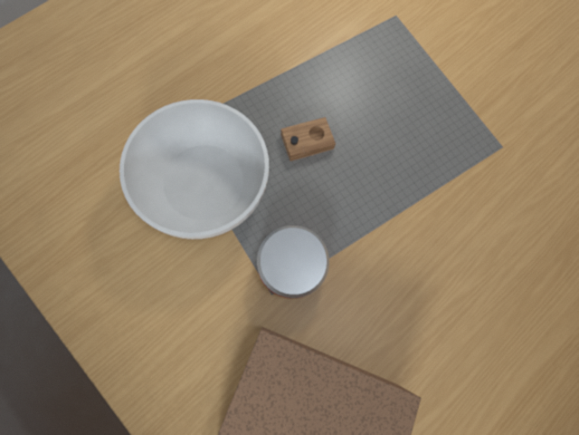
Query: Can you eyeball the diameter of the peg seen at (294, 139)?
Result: 1.0 centimeters
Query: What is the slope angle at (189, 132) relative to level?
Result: 47°
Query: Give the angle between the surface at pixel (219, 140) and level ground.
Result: 40°
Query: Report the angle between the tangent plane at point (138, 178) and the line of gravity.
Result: 27°
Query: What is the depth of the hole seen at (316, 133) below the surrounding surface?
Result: 0.8 centimeters
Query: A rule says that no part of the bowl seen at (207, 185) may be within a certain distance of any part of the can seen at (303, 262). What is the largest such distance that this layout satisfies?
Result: 3.2 centimeters
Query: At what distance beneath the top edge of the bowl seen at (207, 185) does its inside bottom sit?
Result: 5.5 centimeters
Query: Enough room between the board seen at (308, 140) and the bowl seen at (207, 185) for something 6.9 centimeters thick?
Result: no
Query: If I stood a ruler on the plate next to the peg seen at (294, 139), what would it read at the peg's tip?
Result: 0.7 centimeters
